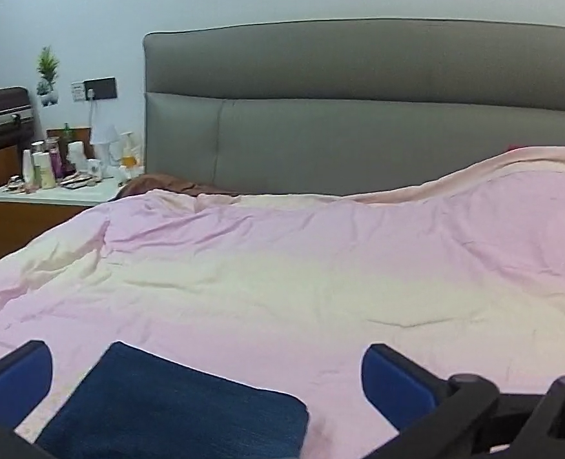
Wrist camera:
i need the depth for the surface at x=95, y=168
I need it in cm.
Approx. 165.3 cm
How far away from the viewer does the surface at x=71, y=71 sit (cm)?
Approx. 168.6 cm
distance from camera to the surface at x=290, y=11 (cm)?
Approx. 135.5 cm
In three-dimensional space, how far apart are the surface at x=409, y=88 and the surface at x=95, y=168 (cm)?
Approx. 112.1 cm
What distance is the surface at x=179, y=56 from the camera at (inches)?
Approx. 56.2 in
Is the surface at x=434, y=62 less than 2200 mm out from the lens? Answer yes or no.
Yes
